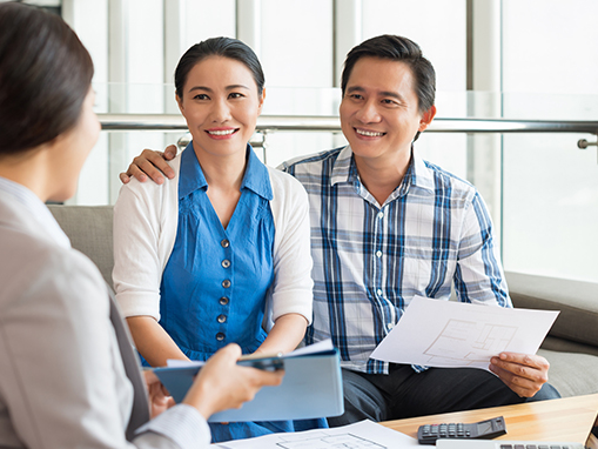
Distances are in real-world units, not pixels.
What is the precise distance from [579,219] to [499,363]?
199 centimetres

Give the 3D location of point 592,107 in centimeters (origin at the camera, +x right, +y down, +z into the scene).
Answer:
(128, -51, 315)

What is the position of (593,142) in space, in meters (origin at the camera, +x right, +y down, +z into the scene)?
(1.25, -0.35, 3.06)

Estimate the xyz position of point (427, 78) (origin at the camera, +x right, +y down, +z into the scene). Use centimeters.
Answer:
(34, -38, 187)

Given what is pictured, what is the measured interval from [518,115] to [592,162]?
1.26 ft

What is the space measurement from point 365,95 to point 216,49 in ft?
1.50

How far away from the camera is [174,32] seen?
6.03 m

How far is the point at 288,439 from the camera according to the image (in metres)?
1.19

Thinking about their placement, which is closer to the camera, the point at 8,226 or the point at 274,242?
the point at 8,226

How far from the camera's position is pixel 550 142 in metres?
3.26

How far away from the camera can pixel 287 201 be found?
166cm

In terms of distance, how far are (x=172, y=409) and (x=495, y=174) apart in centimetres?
298

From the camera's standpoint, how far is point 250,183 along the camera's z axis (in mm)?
1608

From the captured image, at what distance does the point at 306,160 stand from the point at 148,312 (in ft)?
2.32

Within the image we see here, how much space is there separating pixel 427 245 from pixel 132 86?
1.29 meters

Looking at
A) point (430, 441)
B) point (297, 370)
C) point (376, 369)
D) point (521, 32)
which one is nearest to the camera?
point (297, 370)

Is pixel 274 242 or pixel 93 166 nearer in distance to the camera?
pixel 274 242

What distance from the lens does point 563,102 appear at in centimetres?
313

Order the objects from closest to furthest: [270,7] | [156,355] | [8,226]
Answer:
[8,226] < [156,355] < [270,7]

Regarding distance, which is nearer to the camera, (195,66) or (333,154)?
(195,66)

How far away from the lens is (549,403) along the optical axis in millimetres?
1480

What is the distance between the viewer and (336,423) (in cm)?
161

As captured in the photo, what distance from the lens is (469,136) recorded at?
353 centimetres
